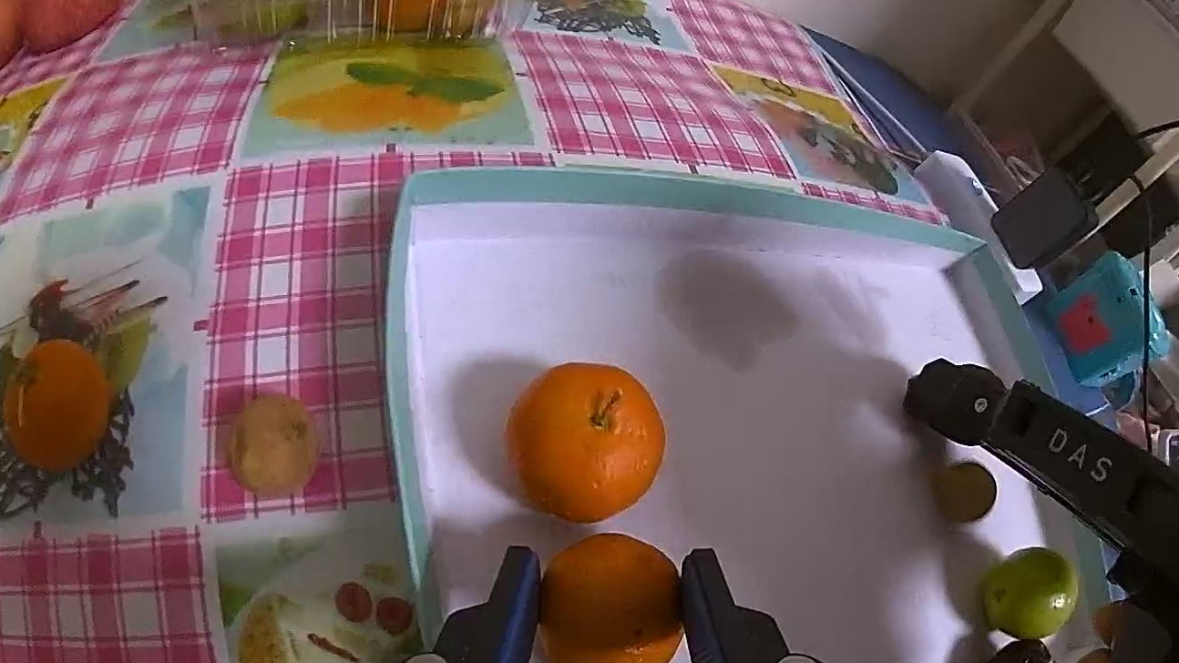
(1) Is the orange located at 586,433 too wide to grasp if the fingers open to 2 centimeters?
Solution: yep
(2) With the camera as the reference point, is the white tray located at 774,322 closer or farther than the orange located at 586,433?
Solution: farther
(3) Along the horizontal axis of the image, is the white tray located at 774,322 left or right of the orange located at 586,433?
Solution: right
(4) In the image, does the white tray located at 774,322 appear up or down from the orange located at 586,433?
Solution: up
